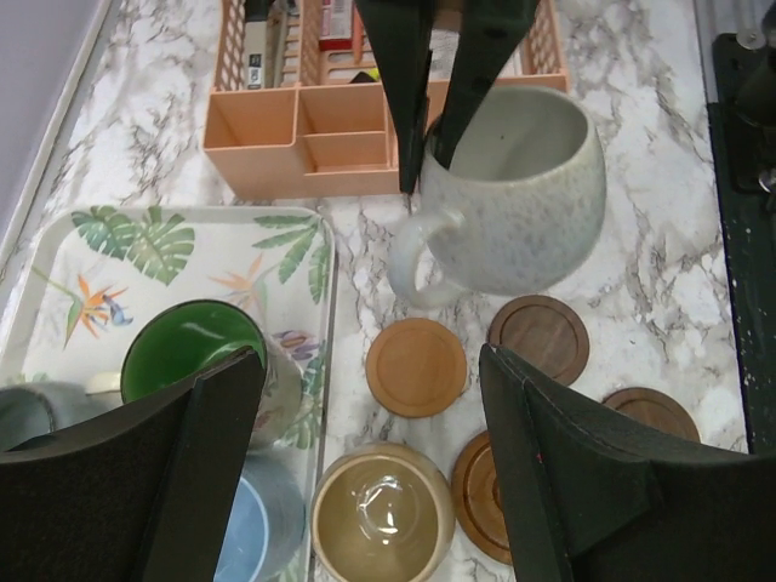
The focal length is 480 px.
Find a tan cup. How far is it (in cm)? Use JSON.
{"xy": [382, 515], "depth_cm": 38.7}
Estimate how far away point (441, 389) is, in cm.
41.8
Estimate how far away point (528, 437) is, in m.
0.102
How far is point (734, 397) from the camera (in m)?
0.407
